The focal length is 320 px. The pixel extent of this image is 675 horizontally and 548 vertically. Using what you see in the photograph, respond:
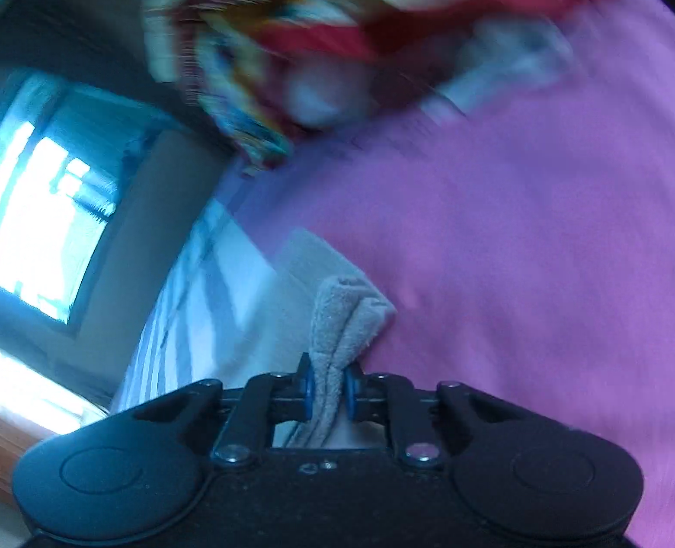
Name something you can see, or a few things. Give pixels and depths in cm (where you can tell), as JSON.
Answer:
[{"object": "pants", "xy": [337, 318]}, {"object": "broad purple-pink sheet", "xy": [532, 251], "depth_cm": 12.1}]

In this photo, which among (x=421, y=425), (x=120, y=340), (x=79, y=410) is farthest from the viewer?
(x=79, y=410)

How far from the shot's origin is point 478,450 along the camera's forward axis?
0.174 ft

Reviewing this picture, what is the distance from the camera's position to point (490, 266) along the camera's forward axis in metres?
0.14

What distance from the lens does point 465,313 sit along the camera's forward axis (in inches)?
5.35

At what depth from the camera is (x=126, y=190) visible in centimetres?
168.8

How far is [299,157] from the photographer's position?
0.45 meters

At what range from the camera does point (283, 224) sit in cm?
36.5

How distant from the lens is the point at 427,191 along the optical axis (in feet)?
0.66

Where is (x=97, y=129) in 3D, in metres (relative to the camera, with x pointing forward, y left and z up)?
(1.690, 1.768, 1.105)

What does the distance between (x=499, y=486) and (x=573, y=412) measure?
0.209 feet

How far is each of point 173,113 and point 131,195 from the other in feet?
1.91

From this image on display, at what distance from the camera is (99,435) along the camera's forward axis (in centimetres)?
4.9

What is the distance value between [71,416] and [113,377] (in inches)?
102.83

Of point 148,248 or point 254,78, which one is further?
point 148,248

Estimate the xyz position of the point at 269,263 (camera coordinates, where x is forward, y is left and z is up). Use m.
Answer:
(0.345, 0.075, 0.012)

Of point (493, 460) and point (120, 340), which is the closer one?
point (493, 460)

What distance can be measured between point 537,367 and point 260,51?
14.55 inches
